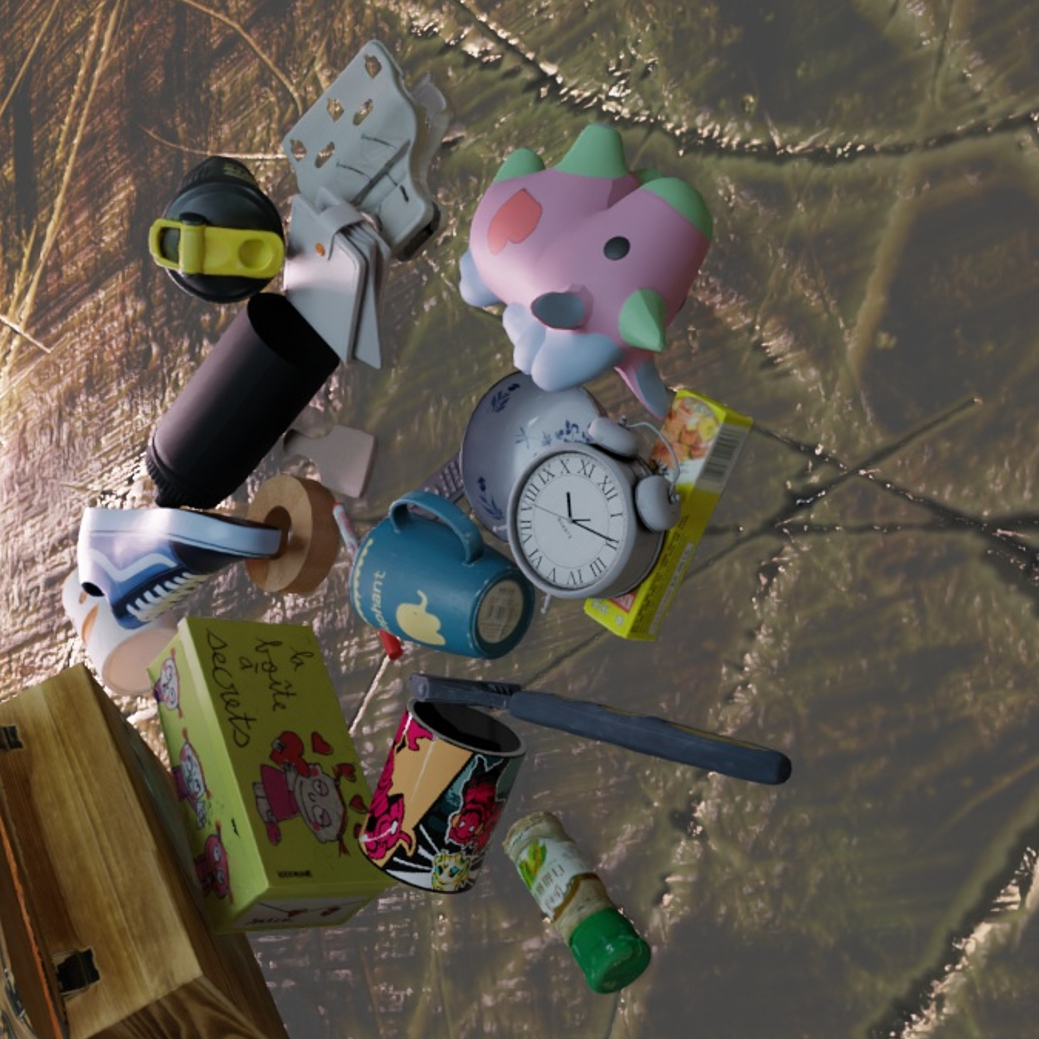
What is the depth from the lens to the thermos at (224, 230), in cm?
113.6
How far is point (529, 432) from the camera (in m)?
0.87
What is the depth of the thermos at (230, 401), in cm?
115.4
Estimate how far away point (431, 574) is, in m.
0.88
